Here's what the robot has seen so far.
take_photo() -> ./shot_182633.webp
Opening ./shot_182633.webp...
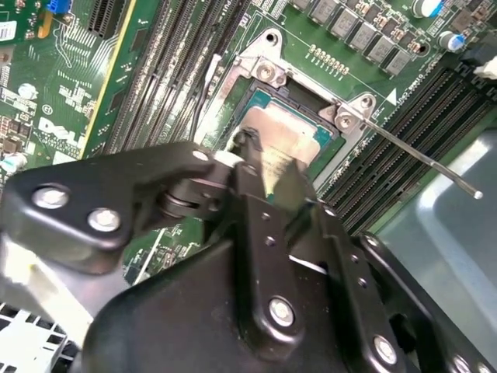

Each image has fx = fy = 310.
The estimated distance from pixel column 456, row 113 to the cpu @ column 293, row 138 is 82mm.
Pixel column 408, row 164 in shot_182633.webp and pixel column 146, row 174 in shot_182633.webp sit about 142mm from each other.
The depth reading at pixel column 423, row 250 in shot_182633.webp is 163mm.
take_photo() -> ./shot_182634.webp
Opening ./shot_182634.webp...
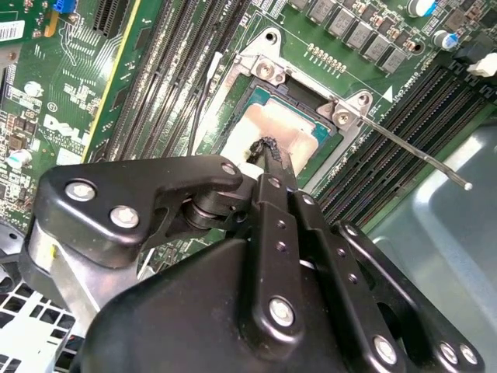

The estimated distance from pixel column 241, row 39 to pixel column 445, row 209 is 139mm.
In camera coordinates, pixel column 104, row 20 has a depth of 134mm.
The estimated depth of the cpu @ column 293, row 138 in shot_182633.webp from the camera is 157mm.
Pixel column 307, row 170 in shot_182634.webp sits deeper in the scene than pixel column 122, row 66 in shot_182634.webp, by 52mm.
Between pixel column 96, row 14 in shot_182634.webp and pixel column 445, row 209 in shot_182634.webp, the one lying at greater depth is pixel column 445, row 209 in shot_182634.webp.
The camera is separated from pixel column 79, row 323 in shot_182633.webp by 60mm.
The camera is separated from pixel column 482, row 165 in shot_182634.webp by 159mm.
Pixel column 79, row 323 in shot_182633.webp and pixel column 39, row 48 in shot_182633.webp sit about 140mm from each other.
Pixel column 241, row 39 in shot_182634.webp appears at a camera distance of 143mm.
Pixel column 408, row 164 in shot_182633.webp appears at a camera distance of 168mm.
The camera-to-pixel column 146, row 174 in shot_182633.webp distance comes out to 90mm.
